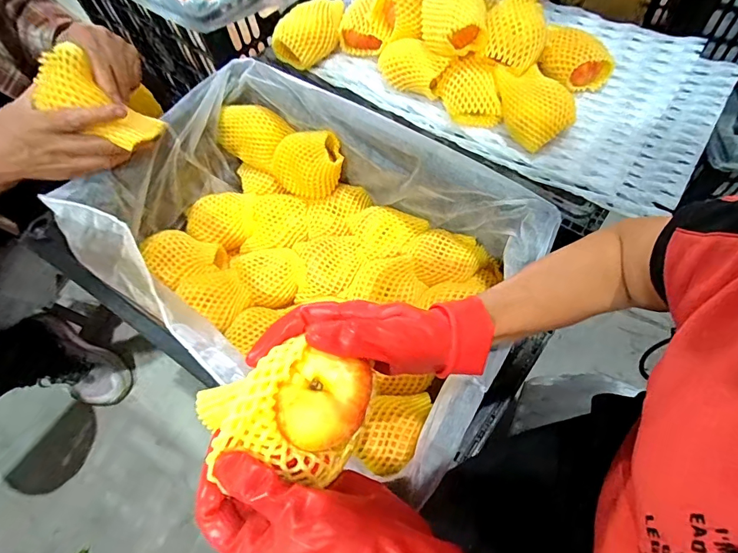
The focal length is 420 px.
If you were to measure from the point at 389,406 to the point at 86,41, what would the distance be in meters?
0.528

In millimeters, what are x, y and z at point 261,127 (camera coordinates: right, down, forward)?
(-151, -214, 613)

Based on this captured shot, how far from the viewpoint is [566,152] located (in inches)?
21.08

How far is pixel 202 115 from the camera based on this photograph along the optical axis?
1.928 feet

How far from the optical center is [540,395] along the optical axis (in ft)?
1.846

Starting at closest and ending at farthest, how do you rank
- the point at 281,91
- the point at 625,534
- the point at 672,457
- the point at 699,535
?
the point at 699,535 < the point at 672,457 < the point at 625,534 < the point at 281,91

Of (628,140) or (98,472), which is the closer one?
(628,140)

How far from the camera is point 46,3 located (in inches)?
25.58

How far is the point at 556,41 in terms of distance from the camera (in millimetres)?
575

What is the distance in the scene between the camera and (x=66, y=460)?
2.936 feet

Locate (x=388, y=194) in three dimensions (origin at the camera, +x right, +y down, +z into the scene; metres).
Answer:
(0.029, -0.116, 0.585)

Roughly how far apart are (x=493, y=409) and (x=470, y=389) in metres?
0.297

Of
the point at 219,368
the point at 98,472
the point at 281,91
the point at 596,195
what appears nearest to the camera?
the point at 219,368

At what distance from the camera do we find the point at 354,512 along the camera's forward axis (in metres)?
0.250

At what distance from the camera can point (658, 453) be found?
26.0cm

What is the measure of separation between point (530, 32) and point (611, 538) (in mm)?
570

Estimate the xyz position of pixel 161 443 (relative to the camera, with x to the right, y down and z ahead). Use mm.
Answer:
(-413, 336, 882)

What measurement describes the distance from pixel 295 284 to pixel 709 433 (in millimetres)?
471

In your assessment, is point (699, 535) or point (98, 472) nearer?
point (699, 535)

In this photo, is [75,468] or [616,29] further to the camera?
[75,468]

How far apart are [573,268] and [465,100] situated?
30.6 centimetres

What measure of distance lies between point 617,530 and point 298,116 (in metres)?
0.566

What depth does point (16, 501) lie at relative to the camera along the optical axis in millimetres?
863
